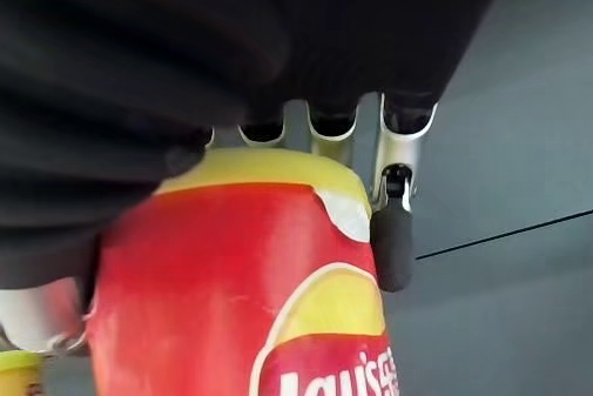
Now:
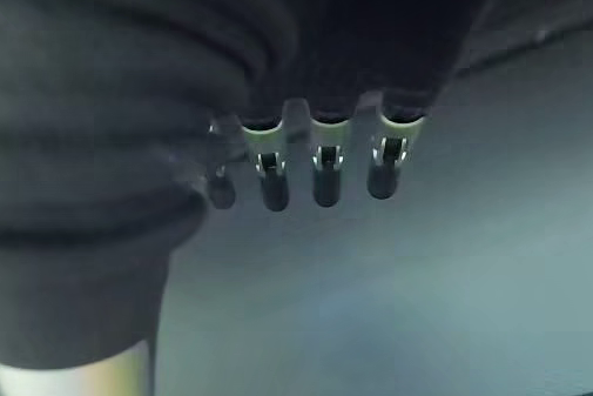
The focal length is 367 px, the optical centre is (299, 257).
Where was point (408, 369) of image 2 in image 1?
[442, 222]
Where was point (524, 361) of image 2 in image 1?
[556, 209]
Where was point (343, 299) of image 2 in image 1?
hidden
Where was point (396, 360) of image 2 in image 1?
[431, 215]
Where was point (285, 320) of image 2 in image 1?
hidden
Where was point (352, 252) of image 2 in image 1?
hidden
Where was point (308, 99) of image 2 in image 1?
on the gripper
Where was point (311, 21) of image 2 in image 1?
on the gripper
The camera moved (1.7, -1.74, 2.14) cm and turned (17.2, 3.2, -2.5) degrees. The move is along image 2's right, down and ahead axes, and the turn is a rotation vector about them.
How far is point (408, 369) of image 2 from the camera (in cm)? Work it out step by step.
Match in image 1: (442, 222)
Lens distortion: small
Corrected for the turn = (442, 222) rotated by (-17.2, -3.2, 2.5) degrees = (420, 339)
Parallax in y = 339 - 369 = -30 px
Pixels from centre = 339 - 257 = 82 px
Depth = (focal length * move down - pixels from centre * move ahead) / parallax = (367 * (-1.74) - 82 * 2.14) / (-30) = (-638.58 - 175.48) / (-30) = -814.06 / (-30) = 27.1 cm
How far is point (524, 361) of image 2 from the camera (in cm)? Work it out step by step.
Match in image 1: (556, 209)
Lens distortion: small
Corrected for the turn = (556, 209) rotated by (-17.2, -3.2, 2.5) degrees = (528, 330)
Parallax in y = 330 - 361 = -31 px
Pixels from centre = 330 - 257 = 73 px
Depth = (focal length * move down - pixels from centre * move ahead) / parallax = (367 * (-1.74) - 73 * 2.14) / (-31) = (-638.58 - 156.22) / (-31) = -794.8 / (-31) = 25.6 cm
